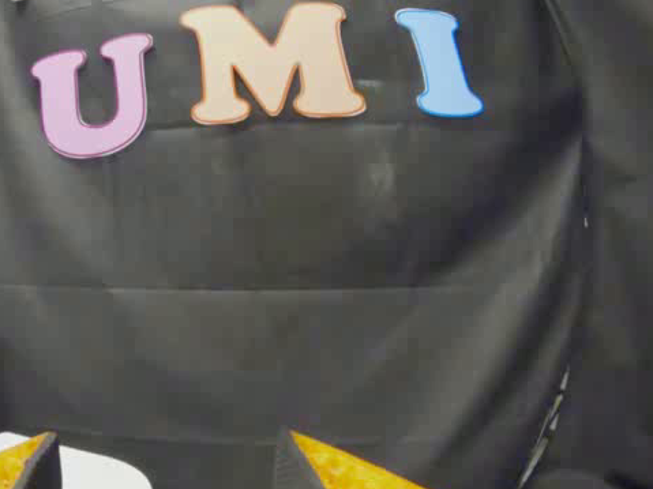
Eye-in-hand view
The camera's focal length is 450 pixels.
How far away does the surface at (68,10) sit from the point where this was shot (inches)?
30.2 inches

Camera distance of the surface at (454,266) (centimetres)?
89.3 centimetres

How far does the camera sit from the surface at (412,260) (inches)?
34.5 inches

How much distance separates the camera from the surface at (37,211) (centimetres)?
79.2 centimetres

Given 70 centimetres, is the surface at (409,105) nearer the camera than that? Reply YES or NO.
NO

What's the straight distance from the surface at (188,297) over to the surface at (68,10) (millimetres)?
808 millimetres

